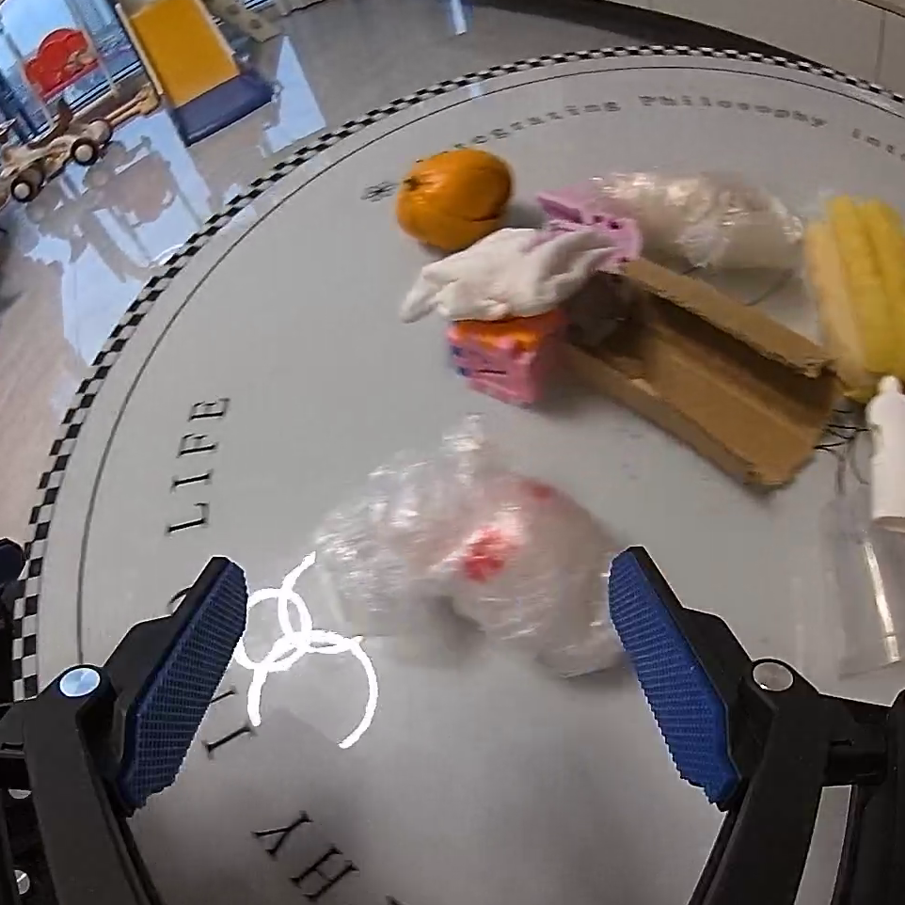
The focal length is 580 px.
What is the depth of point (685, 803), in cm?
13.8
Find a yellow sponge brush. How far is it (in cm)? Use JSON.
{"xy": [863, 277], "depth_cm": 17.6}
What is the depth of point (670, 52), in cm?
42.1
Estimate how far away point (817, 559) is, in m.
0.170
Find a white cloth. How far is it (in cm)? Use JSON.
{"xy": [513, 273], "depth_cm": 20.4}
